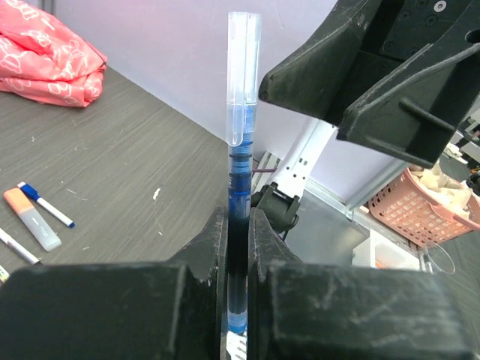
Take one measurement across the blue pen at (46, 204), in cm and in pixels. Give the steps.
True span ≈ 11.1 cm
Opposite edges: (19, 183), (74, 227)
Span in the image = √((74 − 19)² + (227 − 183)²) = 70 px
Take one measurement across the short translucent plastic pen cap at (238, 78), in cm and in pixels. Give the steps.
True span ≈ 1.0 cm
Opposite edges: (227, 78), (257, 79)
Span in the image = √((257 − 227)² + (79 − 78)²) = 30 px
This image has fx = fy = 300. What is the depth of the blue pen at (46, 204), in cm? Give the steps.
Distance = focal length × true span / span in the image = 300 × 11.1 / 70 = 47.6 cm
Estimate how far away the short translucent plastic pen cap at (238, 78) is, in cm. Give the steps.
Distance = focal length × true span / span in the image = 300 × 1.0 / 30 = 10.0 cm
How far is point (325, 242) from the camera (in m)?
0.722
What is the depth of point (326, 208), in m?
0.814
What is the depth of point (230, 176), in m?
0.116
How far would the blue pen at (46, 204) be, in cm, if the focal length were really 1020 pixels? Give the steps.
Distance = focal length × true span / span in the image = 1020 × 11.1 / 70 = 161.7 cm
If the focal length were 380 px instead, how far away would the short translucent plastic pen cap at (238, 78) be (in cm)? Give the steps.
Distance = focal length × true span / span in the image = 380 × 1.0 / 30 = 12.7 cm
